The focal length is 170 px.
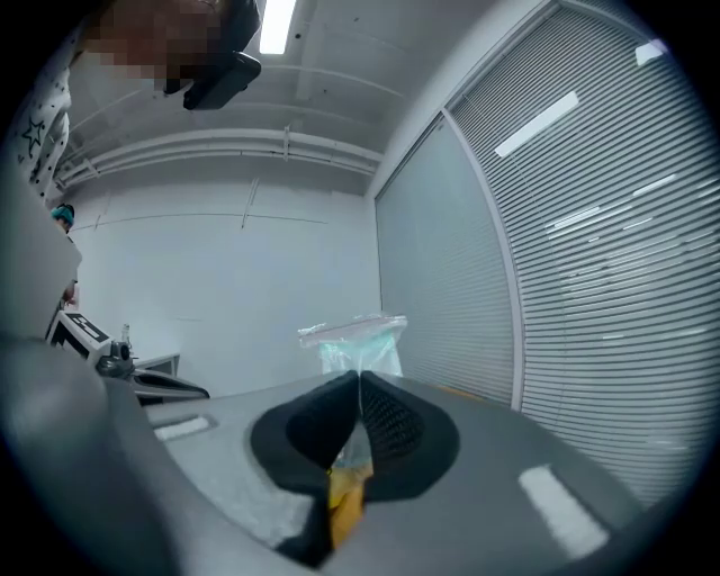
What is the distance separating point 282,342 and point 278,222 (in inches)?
49.48

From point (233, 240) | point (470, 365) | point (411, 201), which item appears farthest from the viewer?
point (233, 240)

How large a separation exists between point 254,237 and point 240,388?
4.877ft

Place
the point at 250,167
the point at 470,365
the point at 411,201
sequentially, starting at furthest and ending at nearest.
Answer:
the point at 250,167 > the point at 411,201 > the point at 470,365

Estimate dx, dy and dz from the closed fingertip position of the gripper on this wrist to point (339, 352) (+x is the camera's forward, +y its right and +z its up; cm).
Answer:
(1.8, -1.0, 0.4)

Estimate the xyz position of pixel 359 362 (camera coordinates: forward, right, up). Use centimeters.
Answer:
(11.8, -0.2, -5.4)

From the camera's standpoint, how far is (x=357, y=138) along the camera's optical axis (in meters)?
1.802

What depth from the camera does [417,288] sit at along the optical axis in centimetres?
113.1

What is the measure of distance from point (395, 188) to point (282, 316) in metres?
1.594

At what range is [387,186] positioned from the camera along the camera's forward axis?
5.155ft

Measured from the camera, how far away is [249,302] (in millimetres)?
1433

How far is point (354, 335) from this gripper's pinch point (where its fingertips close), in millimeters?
29

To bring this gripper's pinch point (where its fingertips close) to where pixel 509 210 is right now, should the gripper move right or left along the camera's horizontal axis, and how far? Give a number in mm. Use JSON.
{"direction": "right", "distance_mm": 634}

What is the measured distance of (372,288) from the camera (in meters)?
1.768

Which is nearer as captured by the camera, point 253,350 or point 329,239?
point 253,350

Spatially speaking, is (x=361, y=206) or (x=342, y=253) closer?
(x=342, y=253)

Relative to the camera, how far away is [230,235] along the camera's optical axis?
1.478m

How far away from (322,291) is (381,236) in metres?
0.812

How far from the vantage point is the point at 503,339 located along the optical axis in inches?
22.63

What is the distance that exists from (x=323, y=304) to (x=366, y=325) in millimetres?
1558

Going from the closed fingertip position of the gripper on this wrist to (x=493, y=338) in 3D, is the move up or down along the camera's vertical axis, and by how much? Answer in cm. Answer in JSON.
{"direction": "down", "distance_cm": 16.0}

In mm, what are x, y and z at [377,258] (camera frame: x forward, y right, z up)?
(1711, 161, 316)

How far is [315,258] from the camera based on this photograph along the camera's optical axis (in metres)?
1.719

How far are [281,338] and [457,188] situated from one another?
1765 millimetres

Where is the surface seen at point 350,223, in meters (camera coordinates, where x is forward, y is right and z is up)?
(1.935, -0.133, 0.781)

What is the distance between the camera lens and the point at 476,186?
0.692 metres
